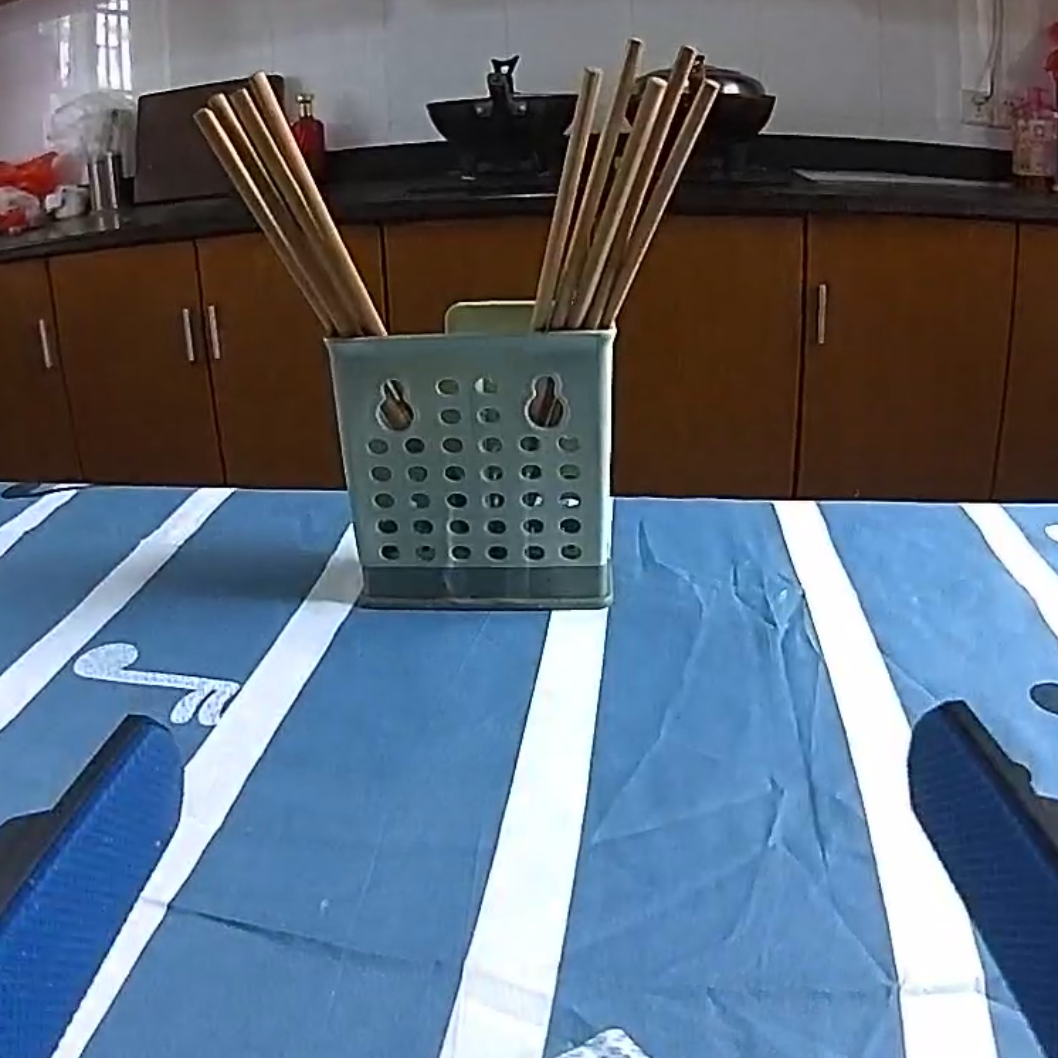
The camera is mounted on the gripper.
In terms of width, is the grey perforated holder at x=474, y=431 larger than 90 mm? Answer yes or no.
=> Yes.
Is the blue striped cloth at x=545, y=982 at a larger or smaller distance from the camera than the grey perforated holder at x=474, y=431? Say farther or closer.
=> Closer.
Looking at the frame, which way is the blue striped cloth at x=545, y=982 from the grey perforated holder at x=474, y=431, up or down?
=> Down.
